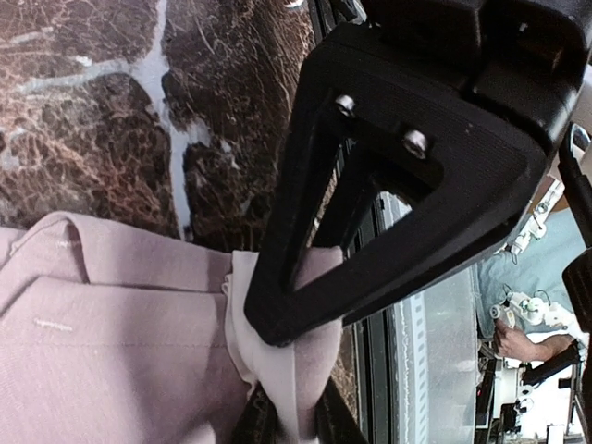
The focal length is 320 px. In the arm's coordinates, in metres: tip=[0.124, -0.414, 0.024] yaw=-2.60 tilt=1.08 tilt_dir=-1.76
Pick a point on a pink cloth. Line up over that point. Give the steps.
Pink cloth: at (116, 356)
Spot straight below the gripper: (263, 385)
Gap right in the image ≈ -0.055 m
Gap up in the image ≈ 0.014 m
Image right, in the arm's axes = (cos(yaw), sin(yaw)) = (cos(-2.60), sin(-2.60)) = (-0.857, -0.516)
Image up, in the arm's axes = (-sin(yaw), cos(yaw)) = (0.516, -0.857)
Move = gap right × image right + gap up × image up = -0.055 × (-0.857, -0.516) + 0.014 × (0.516, -0.857) = (0.054, 0.016) m
New position = tip + move = (0.124, -0.414) + (0.054, 0.016) = (0.178, -0.398) m
Distance to move = √(0.054² + 0.016²) = 0.056 m
Lined up before the move (within 0.02 m)? 0.056 ≥ 0.02, so no
